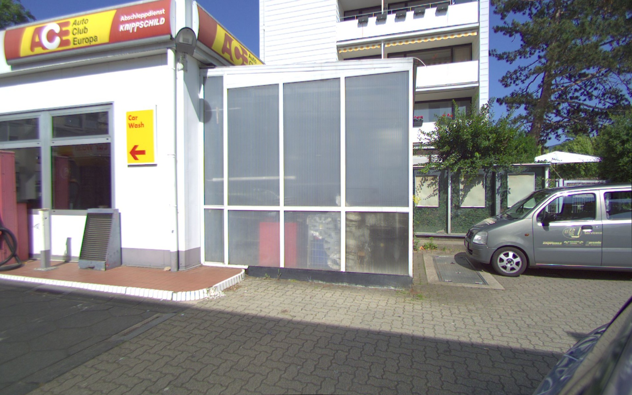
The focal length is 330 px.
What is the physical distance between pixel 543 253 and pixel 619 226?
1181 millimetres

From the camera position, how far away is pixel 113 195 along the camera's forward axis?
5904 millimetres

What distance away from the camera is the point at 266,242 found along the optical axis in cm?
564

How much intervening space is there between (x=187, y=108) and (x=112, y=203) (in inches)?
87.0

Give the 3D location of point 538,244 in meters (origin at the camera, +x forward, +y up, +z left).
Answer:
(5.77, -0.87, -4.00)

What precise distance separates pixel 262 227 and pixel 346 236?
1494 mm

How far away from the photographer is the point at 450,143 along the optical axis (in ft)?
28.4

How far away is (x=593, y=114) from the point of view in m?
17.8

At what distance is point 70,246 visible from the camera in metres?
6.24

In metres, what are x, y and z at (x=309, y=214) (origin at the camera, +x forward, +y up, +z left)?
(5.41, -0.32, 0.04)

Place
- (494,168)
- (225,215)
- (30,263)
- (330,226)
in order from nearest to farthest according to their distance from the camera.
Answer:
(330,226), (225,215), (30,263), (494,168)

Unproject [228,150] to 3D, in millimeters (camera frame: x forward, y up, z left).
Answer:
(5721, 730, 1451)

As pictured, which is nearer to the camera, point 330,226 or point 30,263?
point 330,226

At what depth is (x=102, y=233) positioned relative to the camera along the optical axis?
573 centimetres

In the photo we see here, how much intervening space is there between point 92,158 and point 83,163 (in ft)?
0.90

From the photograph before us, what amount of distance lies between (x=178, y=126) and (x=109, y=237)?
2207 mm

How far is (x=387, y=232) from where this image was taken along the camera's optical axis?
5.08 metres

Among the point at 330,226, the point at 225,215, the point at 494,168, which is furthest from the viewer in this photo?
the point at 494,168

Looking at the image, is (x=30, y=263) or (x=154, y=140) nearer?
(x=154, y=140)

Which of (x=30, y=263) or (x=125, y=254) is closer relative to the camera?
(x=125, y=254)

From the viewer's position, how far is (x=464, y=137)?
808cm

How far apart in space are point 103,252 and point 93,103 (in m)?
2.66

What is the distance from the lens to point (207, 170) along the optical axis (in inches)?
233
